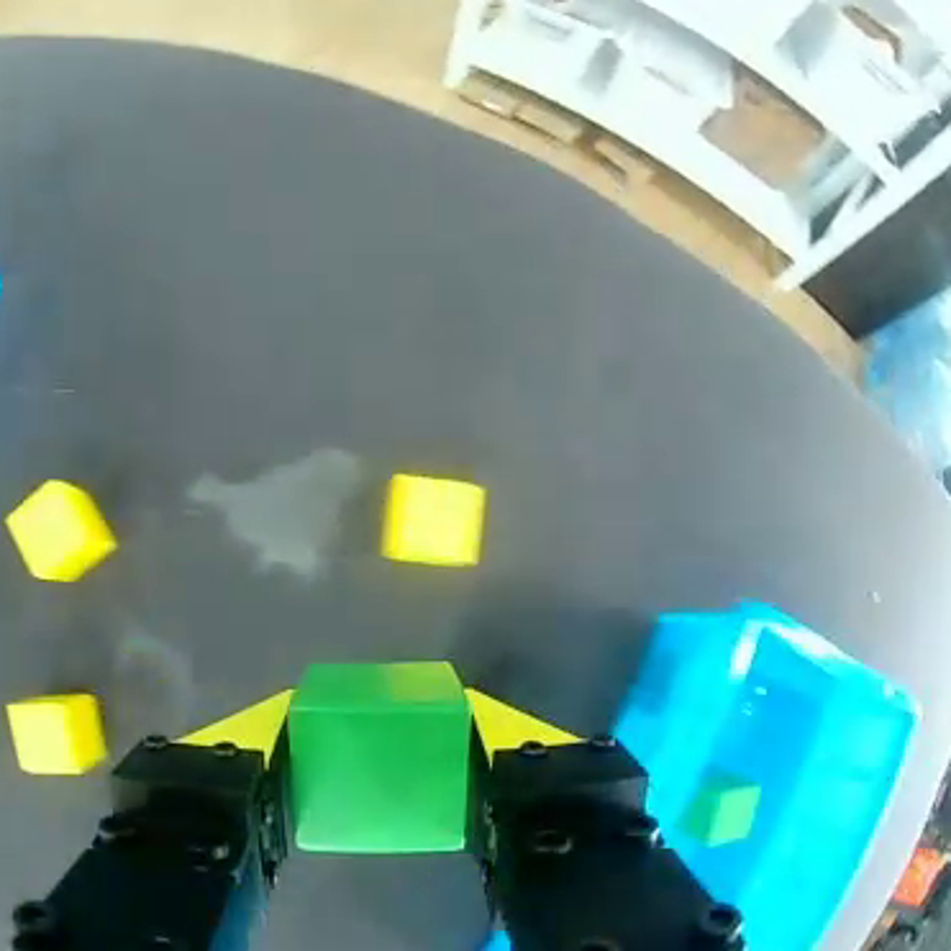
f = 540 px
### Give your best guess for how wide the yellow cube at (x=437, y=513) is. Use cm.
approx. 3.7 cm

